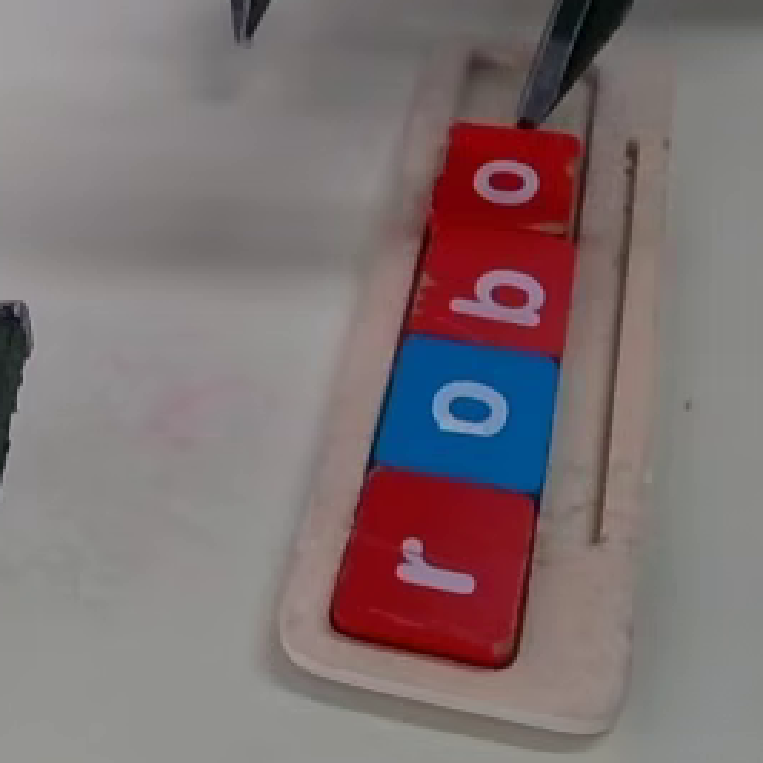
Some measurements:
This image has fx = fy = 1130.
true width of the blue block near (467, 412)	3.1 centimeters
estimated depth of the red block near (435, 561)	19.6 centimeters
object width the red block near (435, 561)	3.1 centimeters
